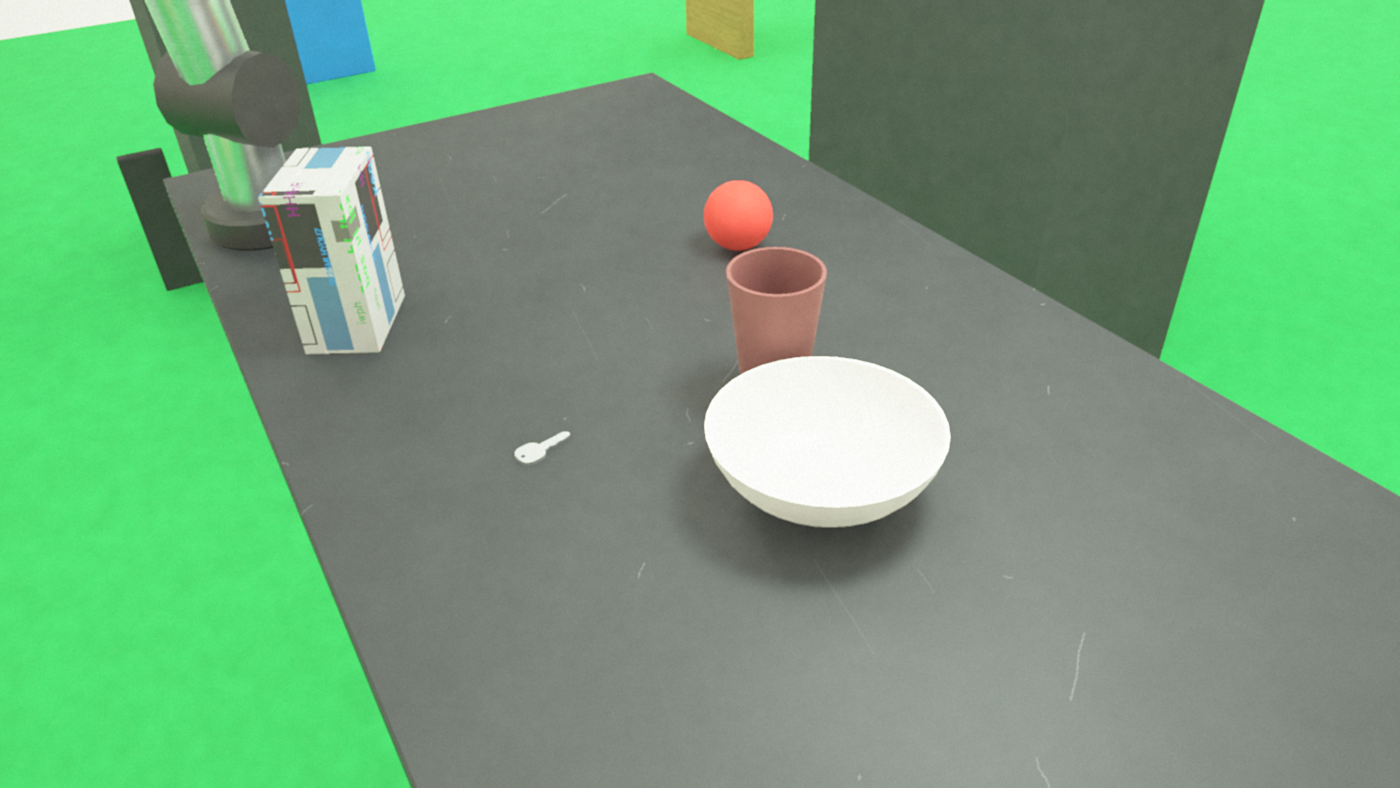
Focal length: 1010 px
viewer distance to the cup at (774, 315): 78.1 cm
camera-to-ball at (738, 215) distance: 101.3 cm
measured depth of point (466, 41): 406.8 cm
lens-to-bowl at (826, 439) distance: 79.4 cm
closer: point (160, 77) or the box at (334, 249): The box at (334, 249)
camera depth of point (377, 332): 91.5 cm
